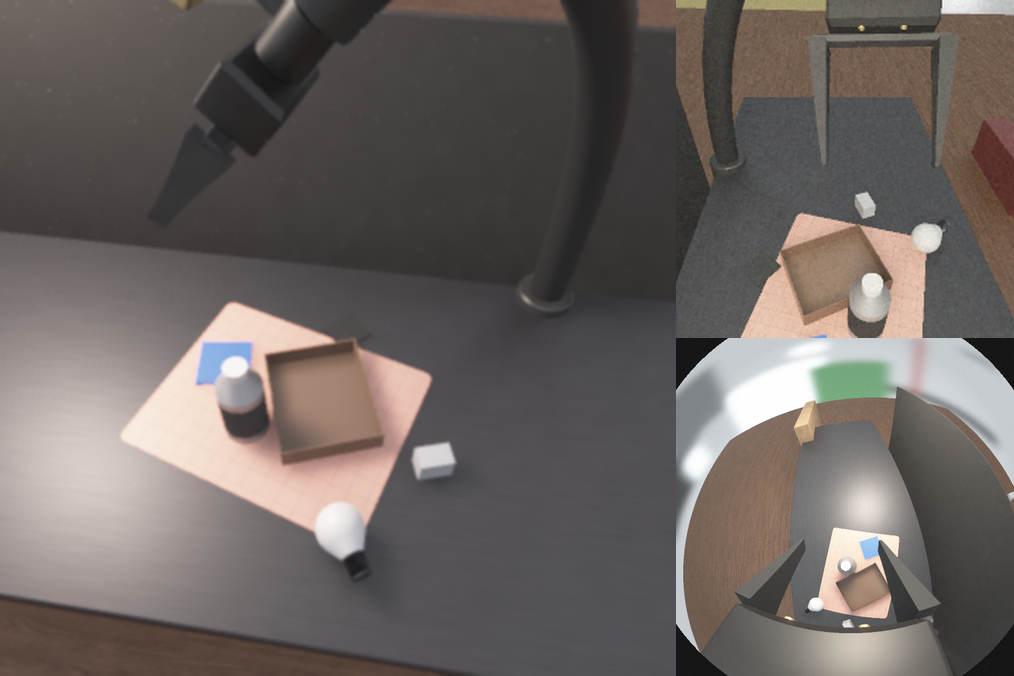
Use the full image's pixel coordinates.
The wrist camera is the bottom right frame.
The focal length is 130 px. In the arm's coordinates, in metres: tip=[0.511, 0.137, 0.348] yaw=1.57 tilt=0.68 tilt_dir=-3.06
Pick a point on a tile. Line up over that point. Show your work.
Tile: at (870, 547)
Going straight down, the gripper lands at: (851, 558)
Gap right in the picture ≈ 0.069 m
Gap up in the picture ≈ 0.046 m
Picture right, in the arm's axes = (cos(yaw), sin(yaw)) = (cos(1.57), sin(1.57)) = (0.001, 1.000)
Picture up, in the arm's axes = (-sin(yaw), cos(yaw)) = (-1.000, 0.001)
Move = gap right × picture right + gap up × picture up = 0.069 × (0.001, 1.000) + 0.046 × (-1.000, 0.001) = (-0.046, 0.069) m
Target = tip + move = (0.511, 0.137) + (-0.046, 0.069) = (0.465, 0.206) m
Distance to move = √((-0.046)² + 0.069²) = 0.083 m
Lined up before moving (within 0.02 m)? 0.083 ≥ 0.02, so no
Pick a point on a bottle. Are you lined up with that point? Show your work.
Bottle: at (847, 566)
Going straight down, the gripper lands at: (851, 558)
Gap right in the picture ≈ -0.012 m
Gap up in the picture ≈ -0.025 m
Picture right, in the arm's axes = (cos(yaw), sin(yaw)) = (cos(1.57), sin(1.57)) = (0.001, 1.000)
Picture up, in the arm's axes = (-sin(yaw), cos(yaw)) = (-1.000, 0.001)
Move = gap right × picture right + gap up × picture up = -0.012 × (0.001, 1.000) + (-0.025) × (-1.000, 0.001) = (0.025, -0.012) m
Target = tip + move = (0.511, 0.137) + (0.025, -0.012) = (0.536, 0.125) m
Distance to move = √(0.025² + (-0.012)²) = 0.028 m
Lined up (within 0.02 m)? 0.028 ≥ 0.02, so no
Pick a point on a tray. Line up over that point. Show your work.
Tray: at (863, 587)
Going straight down, the gripper lands at: (851, 558)
Gap right in the picture ≈ 0.041 m
Gap up in the picture ≈ -0.115 m
Picture right, in the arm's axes = (cos(yaw), sin(yaw)) = (cos(1.57), sin(1.57)) = (0.001, 1.000)
Picture up, in the arm's axes = (-sin(yaw), cos(yaw)) = (-1.000, 0.001)
Move = gap right × picture right + gap up × picture up = 0.041 × (0.001, 1.000) + (-0.115) × (-1.000, 0.001) = (0.115, 0.041) m
Target = tip + move = (0.511, 0.137) + (0.115, 0.041) = (0.626, 0.178) m
Distance to move = √(0.115² + 0.041²) = 0.122 m
Lined up before moving (within 0.02 m)? 0.122 ≥ 0.02, so no
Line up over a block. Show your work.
Block: at (848, 624)
Going straight down, the gripper lands at: (851, 558)
Gap right in the picture ≈ -0.012 m
Gap up in the picture ≈ -0.267 m
Picture right, in the arm's axes = (cos(yaw), sin(yaw)) = (cos(1.57), sin(1.57)) = (0.001, 1.000)
Picture up, in the arm's axes = (-sin(yaw), cos(yaw)) = (-1.000, 0.001)
Move = gap right × picture right + gap up × picture up = -0.012 × (0.001, 1.000) + (-0.267) × (-1.000, 0.001) = (0.267, -0.012) m
Target = tip + move = (0.511, 0.137) + (0.267, -0.012) = (0.778, 0.125) m
Distance to move = √(0.267² + (-0.012)²) = 0.267 m
Lined up before moving (within 0.02 m)? 0.267 ≥ 0.02, so no
